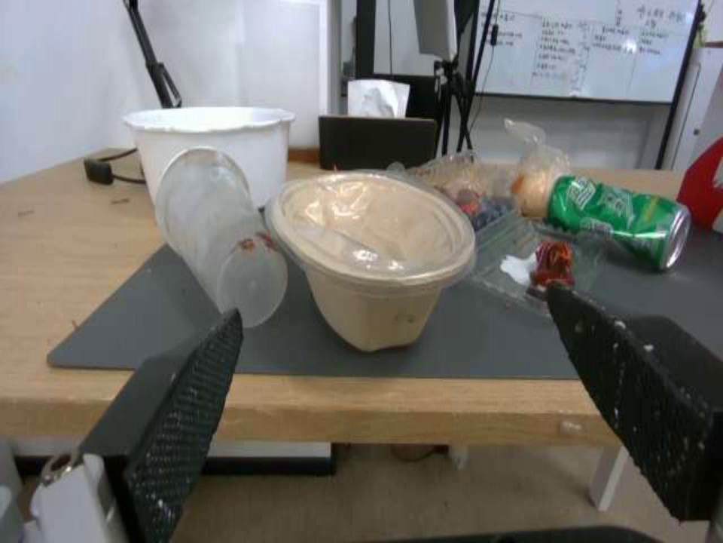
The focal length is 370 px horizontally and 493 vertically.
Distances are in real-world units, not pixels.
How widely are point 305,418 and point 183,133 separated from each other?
12.68 inches

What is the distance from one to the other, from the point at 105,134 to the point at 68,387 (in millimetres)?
723

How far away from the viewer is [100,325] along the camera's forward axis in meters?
0.302

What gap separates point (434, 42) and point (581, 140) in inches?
72.91

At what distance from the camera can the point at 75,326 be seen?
30.4 centimetres

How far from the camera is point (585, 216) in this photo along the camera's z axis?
46.6 centimetres

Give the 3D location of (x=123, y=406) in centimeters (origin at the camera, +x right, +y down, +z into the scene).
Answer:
(-5.0, 2.1, 7.7)

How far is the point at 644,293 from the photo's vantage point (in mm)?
359

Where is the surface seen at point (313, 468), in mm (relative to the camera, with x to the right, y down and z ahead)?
(-151, 463, 1164)

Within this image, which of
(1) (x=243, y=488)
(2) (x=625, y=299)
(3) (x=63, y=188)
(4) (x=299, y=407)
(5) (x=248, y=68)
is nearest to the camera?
(4) (x=299, y=407)

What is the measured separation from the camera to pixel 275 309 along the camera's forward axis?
0.311 meters

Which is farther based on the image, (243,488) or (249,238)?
(243,488)

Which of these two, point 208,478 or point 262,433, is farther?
point 208,478

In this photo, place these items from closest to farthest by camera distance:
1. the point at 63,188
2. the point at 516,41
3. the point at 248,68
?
the point at 63,188, the point at 248,68, the point at 516,41

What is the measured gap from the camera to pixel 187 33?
760 mm

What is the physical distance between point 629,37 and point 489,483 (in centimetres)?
243.5

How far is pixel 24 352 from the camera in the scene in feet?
0.911

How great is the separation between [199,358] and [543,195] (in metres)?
0.539

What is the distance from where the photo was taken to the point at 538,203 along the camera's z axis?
1.742ft

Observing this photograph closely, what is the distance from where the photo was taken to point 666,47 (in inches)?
93.41

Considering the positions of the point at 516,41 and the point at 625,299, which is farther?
the point at 516,41

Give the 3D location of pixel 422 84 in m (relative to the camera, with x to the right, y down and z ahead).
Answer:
(0.422, -0.983, 2.515)

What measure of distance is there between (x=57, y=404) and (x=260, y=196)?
30.8 cm
